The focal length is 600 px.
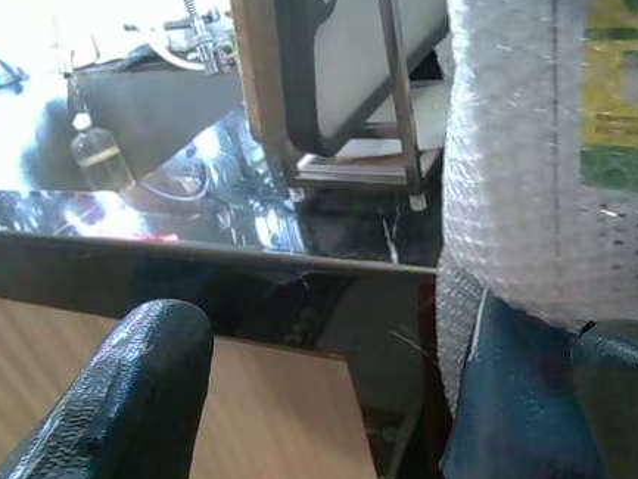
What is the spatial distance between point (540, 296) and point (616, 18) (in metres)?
0.108

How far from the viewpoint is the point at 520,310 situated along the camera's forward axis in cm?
24.2

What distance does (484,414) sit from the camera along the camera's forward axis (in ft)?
1.011

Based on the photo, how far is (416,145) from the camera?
404 mm

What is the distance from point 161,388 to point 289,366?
436 mm

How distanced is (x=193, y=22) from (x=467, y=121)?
72.0 centimetres

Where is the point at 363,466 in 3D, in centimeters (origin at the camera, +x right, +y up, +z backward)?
(4.1, -21.0, -54.1)

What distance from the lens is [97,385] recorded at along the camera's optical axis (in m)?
0.069

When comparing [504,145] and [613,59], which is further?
[504,145]

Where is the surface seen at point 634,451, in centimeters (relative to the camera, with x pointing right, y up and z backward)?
(4.5, -3.0, -8.1)

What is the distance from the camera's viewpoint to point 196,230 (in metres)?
0.491

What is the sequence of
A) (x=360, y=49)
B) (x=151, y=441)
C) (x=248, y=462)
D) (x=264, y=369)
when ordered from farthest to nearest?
(x=248, y=462) → (x=264, y=369) → (x=360, y=49) → (x=151, y=441)

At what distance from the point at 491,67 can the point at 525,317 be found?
4.56 inches

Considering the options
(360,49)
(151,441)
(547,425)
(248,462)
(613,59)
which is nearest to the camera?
(151,441)

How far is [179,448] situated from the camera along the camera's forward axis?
0.079 metres

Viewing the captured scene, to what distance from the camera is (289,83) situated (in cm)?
33.6

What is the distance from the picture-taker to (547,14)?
149 millimetres

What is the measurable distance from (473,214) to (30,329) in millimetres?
633

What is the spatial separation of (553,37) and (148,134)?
891 millimetres

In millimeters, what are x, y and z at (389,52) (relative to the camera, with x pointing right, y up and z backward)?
(44, 115, -374)

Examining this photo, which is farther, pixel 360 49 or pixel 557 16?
pixel 360 49

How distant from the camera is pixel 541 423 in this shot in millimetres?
265

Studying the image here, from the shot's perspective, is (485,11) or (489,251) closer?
(485,11)
